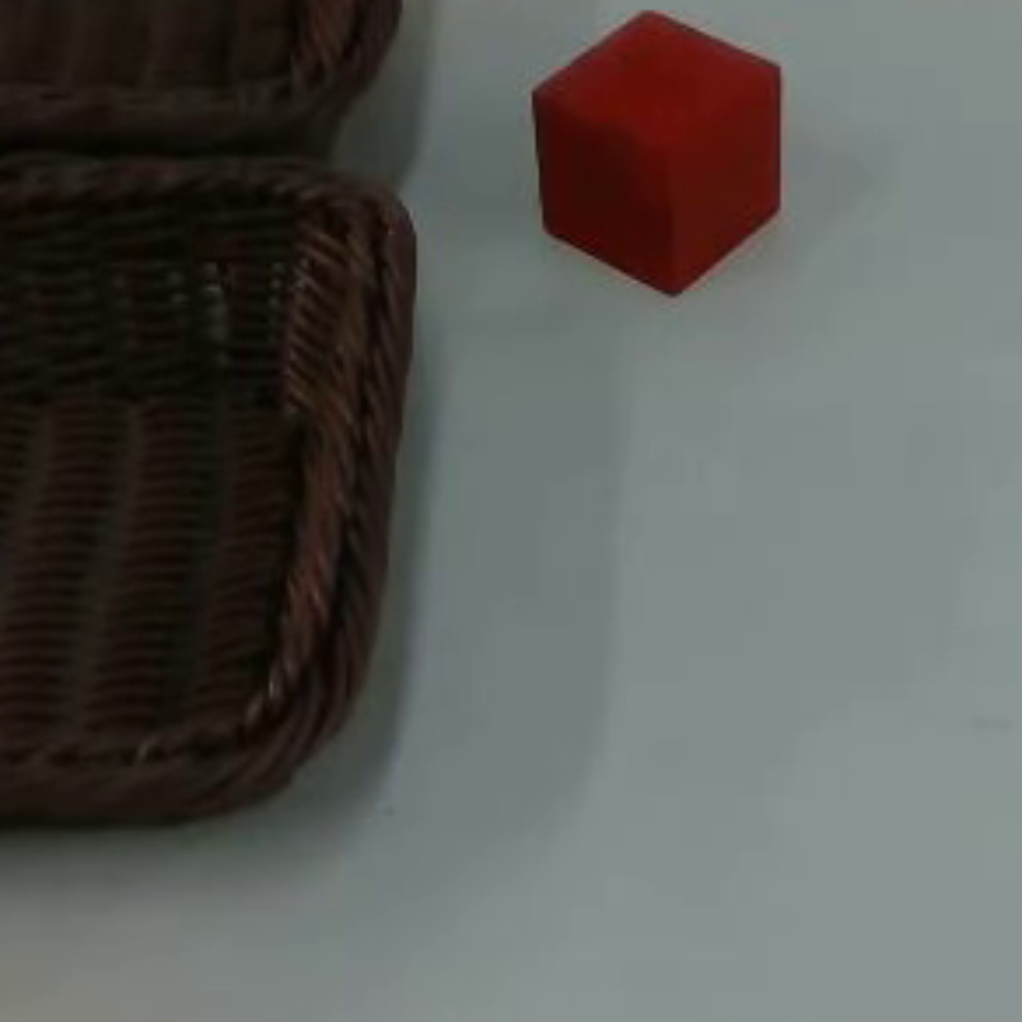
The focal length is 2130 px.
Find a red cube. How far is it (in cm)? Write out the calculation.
Position in the image: (659, 152)
Endpoints: (658, 12), (658, 288)
Size in the image = 288 - 12 = 276 px
Real size: about 7.6 cm
Depth = focal length * real size / size in the image = 2130 * 7.6 / 276 = 58.7 cm
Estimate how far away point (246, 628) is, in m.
0.501
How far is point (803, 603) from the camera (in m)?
0.519
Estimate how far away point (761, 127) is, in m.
0.585
